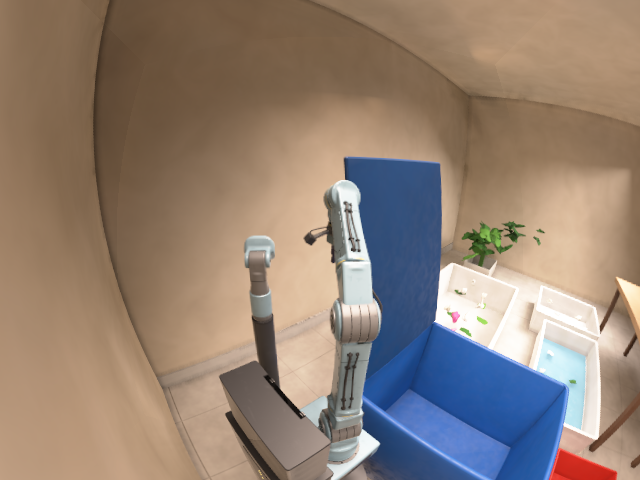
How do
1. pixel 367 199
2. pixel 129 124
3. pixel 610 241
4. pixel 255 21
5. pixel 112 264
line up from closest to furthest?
pixel 367 199 → pixel 129 124 → pixel 112 264 → pixel 255 21 → pixel 610 241

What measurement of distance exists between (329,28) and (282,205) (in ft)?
4.600

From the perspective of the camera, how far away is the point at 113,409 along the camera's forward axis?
1.245 feet

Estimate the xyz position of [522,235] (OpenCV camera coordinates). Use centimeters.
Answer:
(292.5, -6.5, 294.7)

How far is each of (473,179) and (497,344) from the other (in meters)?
2.776

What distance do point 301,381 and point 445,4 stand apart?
113.06 inches

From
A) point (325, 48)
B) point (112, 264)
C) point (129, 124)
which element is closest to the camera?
point (129, 124)

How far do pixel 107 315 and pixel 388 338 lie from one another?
111.9cm

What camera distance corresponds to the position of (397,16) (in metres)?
1.422

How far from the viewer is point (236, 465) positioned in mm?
1006

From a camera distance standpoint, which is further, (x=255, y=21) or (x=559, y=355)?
(x=559, y=355)

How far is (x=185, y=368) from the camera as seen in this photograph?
1527 millimetres

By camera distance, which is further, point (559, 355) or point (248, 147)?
point (559, 355)

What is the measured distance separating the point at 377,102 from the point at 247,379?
225.3 centimetres

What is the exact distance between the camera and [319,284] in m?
2.198

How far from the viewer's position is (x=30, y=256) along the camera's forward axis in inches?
8.91

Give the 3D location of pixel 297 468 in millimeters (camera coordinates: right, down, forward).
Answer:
(-37, 376, 309)

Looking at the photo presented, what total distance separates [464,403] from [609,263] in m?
3.456

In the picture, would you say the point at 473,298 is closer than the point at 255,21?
No

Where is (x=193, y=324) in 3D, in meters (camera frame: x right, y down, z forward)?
(-0.837, 0.559, 1.513)

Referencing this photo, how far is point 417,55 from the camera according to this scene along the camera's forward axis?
2.178 metres

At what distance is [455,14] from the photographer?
1186 millimetres

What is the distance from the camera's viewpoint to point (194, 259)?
4.648 ft
